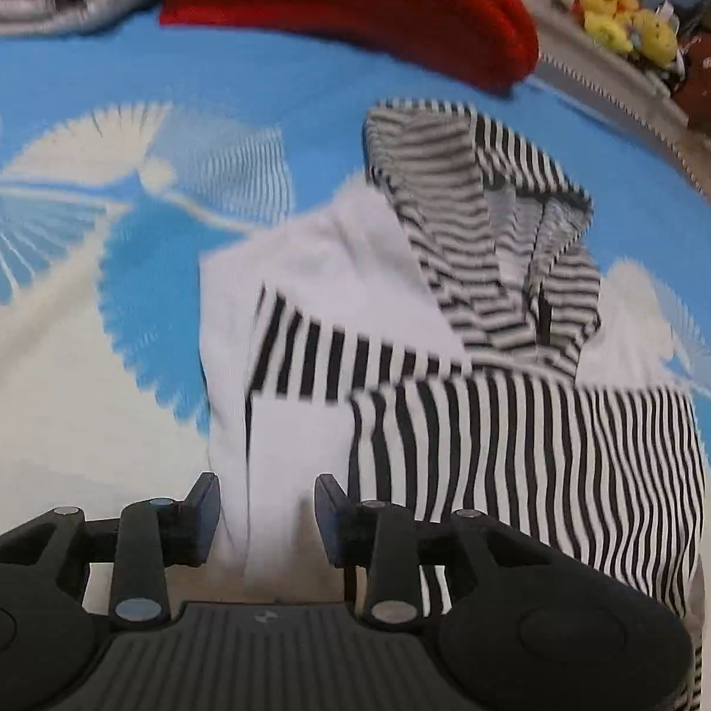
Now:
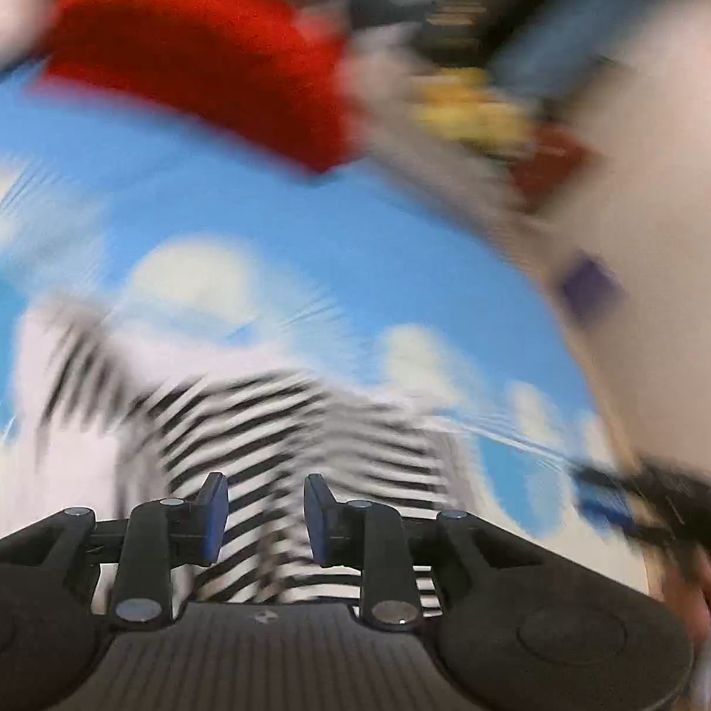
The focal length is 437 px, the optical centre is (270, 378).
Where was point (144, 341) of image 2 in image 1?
[361, 278]
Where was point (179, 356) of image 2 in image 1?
[404, 295]
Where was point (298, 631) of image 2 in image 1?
on the gripper
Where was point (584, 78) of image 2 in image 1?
out of view
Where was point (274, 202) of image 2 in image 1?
hidden
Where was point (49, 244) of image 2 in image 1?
[229, 172]
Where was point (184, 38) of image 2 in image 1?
out of view
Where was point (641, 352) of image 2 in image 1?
out of view
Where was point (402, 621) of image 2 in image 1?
on the gripper
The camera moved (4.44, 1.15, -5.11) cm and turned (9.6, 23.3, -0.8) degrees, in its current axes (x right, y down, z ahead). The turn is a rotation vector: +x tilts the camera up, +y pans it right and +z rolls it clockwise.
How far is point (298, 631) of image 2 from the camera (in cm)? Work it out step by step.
Match in image 1: it moves with the camera, so can't triangulate
Estimated depth ~ 5.6 cm
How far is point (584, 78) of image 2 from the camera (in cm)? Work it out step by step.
Match in image 1: out of view, so can't triangulate
Estimated depth ~ 119.6 cm
